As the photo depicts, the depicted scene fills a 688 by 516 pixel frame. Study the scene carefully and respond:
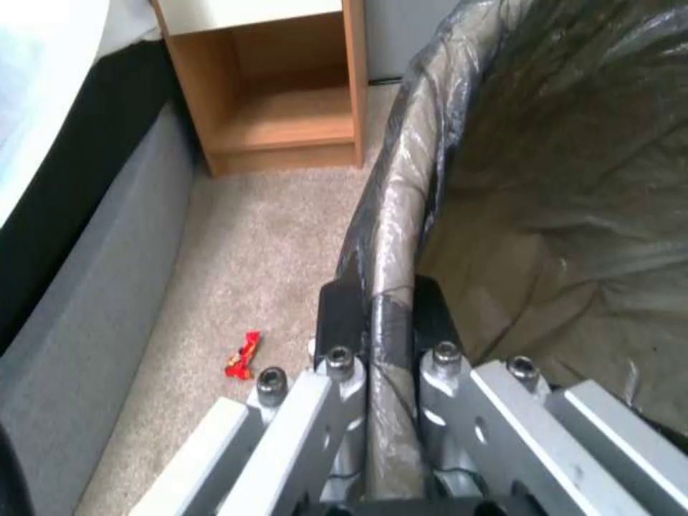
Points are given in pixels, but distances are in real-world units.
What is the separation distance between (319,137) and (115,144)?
435 millimetres

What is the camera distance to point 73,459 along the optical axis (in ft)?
1.544

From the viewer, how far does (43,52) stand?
37.8cm

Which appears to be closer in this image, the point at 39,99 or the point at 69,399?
the point at 39,99

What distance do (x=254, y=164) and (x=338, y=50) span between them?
381 mm

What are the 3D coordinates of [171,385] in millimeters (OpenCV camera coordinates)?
(-306, 168, 628)

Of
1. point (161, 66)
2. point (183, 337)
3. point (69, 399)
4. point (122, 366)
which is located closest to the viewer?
point (69, 399)

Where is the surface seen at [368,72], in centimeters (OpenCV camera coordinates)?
(8.4, -44.1, 108.6)

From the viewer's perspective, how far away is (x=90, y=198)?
583mm

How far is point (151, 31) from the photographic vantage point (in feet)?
2.345

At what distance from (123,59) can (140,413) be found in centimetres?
49.5

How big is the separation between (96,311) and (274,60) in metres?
0.788

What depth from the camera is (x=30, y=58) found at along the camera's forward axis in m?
0.368

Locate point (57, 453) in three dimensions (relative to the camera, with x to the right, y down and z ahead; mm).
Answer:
(-364, 185, 446)

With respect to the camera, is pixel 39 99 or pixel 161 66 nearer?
pixel 39 99

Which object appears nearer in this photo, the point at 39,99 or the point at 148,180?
the point at 39,99

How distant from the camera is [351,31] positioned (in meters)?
0.718

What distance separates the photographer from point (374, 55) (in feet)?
3.460

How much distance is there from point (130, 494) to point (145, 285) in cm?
27.3

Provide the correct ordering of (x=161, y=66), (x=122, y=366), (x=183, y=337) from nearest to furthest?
(x=122, y=366) < (x=183, y=337) < (x=161, y=66)

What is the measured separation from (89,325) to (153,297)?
0.181 m

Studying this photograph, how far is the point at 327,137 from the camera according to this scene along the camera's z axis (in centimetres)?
86.9

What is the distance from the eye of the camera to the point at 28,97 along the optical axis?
363 millimetres
